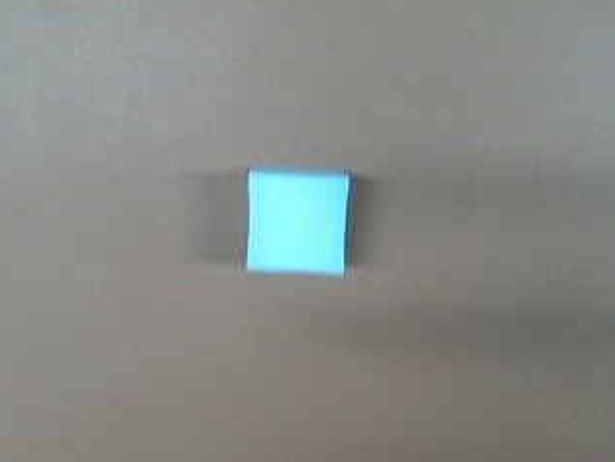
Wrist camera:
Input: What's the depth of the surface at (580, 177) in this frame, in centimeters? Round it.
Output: About 53cm.
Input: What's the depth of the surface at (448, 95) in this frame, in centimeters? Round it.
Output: About 52cm.
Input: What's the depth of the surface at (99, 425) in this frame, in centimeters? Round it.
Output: About 54cm.
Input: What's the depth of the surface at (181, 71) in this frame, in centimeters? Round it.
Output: About 51cm.
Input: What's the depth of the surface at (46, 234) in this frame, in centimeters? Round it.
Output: About 52cm.
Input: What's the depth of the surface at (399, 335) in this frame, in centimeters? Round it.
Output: About 54cm.
